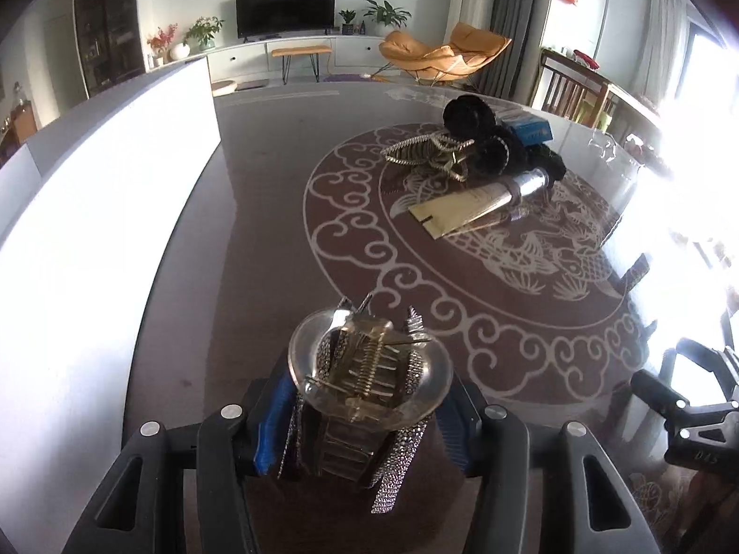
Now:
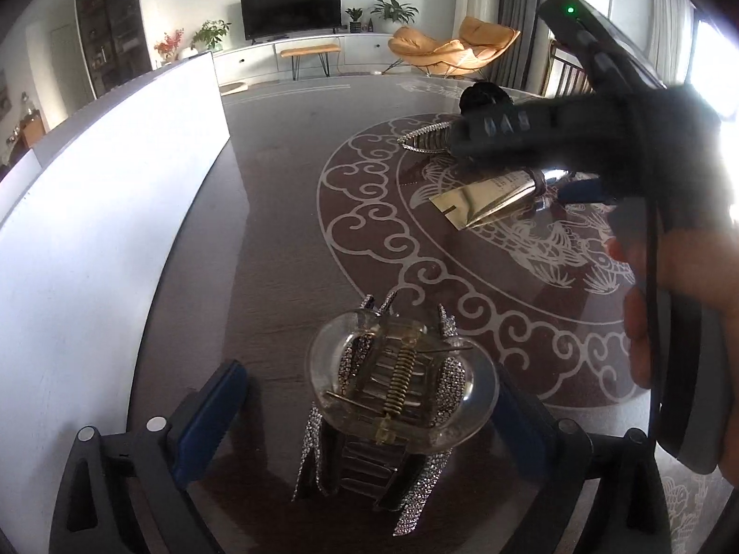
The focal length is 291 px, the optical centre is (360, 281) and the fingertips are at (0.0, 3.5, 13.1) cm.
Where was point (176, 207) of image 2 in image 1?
[169, 211]
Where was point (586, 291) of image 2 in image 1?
[555, 297]
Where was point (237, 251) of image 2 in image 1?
[227, 254]
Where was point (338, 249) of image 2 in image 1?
[322, 254]
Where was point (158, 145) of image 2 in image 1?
[153, 153]
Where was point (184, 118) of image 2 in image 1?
[178, 125]
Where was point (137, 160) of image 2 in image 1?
[133, 168]
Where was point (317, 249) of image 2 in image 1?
[302, 253]
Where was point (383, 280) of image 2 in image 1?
[362, 284]
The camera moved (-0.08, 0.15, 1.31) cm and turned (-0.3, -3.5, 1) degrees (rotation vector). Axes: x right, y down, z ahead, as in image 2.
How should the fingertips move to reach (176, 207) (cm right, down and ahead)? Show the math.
In image 1: (169, 211)
Lens distortion: too large to triangulate
Depth by eye ≈ 16.9 cm
Right of the camera ≈ -12.9 cm
Down from the camera ≈ -5.2 cm
Offset = (right, down, depth) - fingertips = (-12.9, -5.2, 16.9) - (0.0, 3.5, 13.1) = (-12.9, -8.7, 3.8) cm
If I closed now, would that point be between the fingertips? no
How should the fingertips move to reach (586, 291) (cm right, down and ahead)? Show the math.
In image 1: (555, 297)
Lens distortion: too large to triangulate
Depth by eye ≈ 14.1 cm
Right of the camera ≈ 14.1 cm
Down from the camera ≈ 0.6 cm
Offset = (right, down, depth) - fingertips = (14.1, 0.6, 14.1) - (0.0, 3.5, 13.1) = (14.1, -2.9, 1.0) cm
If I closed now, would that point be between the fingertips? no
